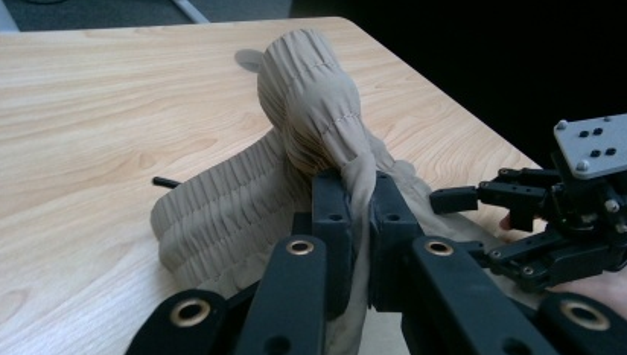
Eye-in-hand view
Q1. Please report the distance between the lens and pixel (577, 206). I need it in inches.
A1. Roughly 8.2 inches.

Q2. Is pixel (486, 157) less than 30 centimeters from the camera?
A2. Nope.

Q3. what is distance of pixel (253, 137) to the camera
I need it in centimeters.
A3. Roughly 29.8 centimeters.

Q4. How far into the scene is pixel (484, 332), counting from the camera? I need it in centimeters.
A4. Roughly 4.9 centimeters.

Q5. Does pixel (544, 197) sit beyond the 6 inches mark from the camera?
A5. Yep.

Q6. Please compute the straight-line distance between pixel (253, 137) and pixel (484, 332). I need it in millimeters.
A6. Roughly 268 millimeters.

